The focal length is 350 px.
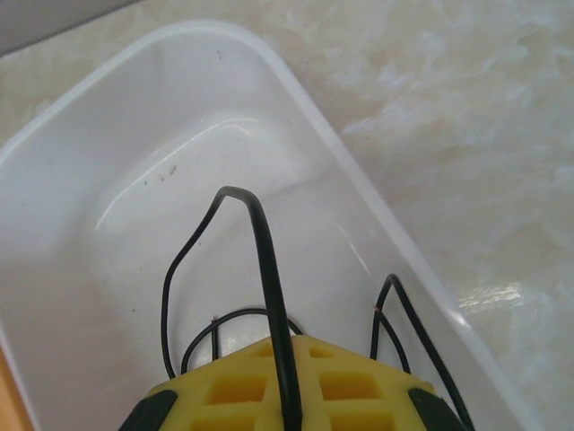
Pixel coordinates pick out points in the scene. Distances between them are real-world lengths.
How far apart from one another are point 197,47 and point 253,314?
0.436 feet

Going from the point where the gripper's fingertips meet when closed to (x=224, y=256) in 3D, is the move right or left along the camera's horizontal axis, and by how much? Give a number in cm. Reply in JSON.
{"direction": "left", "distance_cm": 3.5}

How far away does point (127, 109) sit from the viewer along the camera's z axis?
0.17 m

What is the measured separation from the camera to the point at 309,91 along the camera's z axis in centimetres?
20.2

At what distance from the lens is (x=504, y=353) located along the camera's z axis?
0.543ft

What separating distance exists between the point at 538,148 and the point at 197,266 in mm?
187

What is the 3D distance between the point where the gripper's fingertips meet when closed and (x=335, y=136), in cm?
7.6

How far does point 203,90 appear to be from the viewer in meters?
0.18

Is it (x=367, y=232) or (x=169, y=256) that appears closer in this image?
(x=367, y=232)

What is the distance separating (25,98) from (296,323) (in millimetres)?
240

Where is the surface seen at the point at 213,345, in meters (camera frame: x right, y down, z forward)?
(-0.039, 0.068, 0.189)

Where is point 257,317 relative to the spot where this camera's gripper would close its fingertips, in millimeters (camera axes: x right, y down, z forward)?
(-16, 17, 95)

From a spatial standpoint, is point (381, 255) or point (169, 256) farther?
point (169, 256)

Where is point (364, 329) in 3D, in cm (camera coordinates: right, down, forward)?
(3.9, 5.5, 17.6)

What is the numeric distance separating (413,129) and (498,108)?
0.142 feet

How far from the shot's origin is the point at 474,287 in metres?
0.17

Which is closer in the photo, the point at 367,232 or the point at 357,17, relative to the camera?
the point at 367,232

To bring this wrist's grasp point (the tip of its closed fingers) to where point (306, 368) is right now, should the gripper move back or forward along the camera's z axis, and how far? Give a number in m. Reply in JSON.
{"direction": "back", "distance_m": 0.022}

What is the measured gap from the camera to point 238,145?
0.660ft

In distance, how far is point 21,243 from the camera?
17.3cm

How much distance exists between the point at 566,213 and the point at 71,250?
26.0cm

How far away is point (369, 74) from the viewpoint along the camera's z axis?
0.641 feet

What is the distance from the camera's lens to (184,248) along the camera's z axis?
0.20 meters

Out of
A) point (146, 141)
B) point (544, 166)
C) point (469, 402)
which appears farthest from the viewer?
point (146, 141)

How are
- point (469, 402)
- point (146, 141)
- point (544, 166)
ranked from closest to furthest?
point (469, 402), point (544, 166), point (146, 141)

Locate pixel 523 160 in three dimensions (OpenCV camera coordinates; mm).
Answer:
(118, -29, 174)
